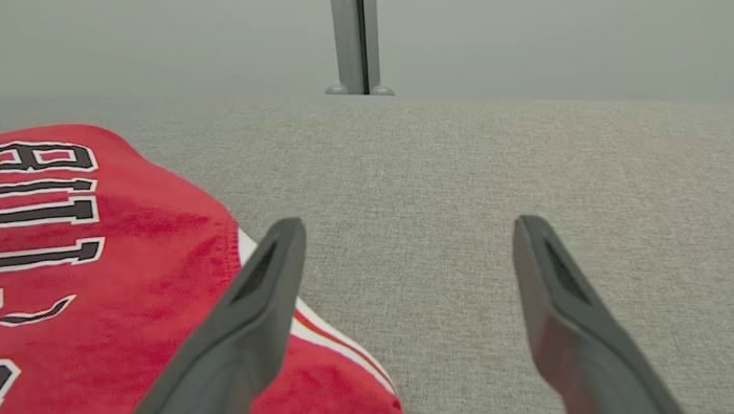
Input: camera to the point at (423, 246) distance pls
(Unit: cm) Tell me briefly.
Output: The point at (423, 246) sits about 26.6 cm away.
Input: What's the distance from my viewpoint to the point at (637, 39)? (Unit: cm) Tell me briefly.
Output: Somewhere near 70.6 cm.
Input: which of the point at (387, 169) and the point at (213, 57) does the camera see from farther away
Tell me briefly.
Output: The point at (213, 57) is more distant.
